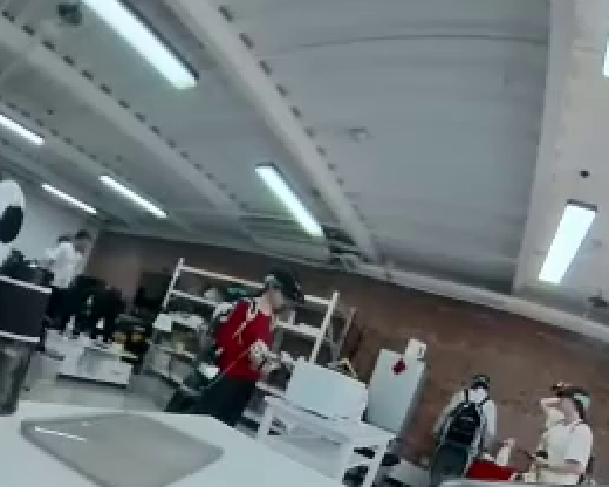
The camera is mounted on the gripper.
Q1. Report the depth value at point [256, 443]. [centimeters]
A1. 89.2

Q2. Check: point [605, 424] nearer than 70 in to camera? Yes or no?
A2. No.

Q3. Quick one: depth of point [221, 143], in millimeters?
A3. 4084

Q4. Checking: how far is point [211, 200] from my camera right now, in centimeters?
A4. 514.3

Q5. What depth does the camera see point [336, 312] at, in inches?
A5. 192.5

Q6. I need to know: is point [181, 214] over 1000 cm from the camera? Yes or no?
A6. No.

